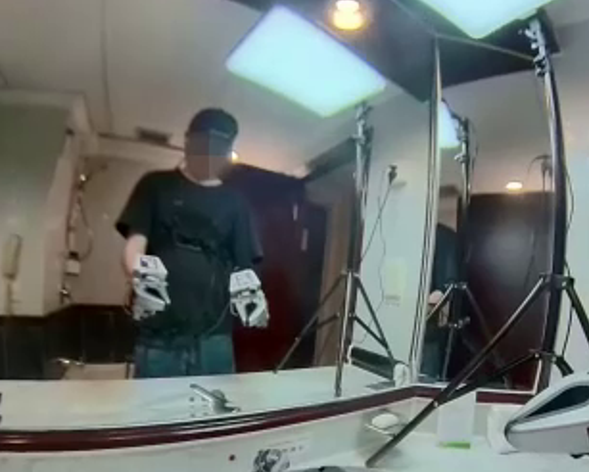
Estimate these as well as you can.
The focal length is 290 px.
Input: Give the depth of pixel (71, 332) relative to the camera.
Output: 1697 mm
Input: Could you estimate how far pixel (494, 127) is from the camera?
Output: 916 mm
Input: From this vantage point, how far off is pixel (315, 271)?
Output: 2228 mm
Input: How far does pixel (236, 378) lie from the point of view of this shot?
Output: 943 mm
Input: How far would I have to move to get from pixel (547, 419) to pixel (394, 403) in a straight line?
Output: 467 mm
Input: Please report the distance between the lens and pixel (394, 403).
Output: 554 mm
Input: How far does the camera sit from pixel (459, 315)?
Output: 847 mm
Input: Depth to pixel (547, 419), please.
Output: 152 mm
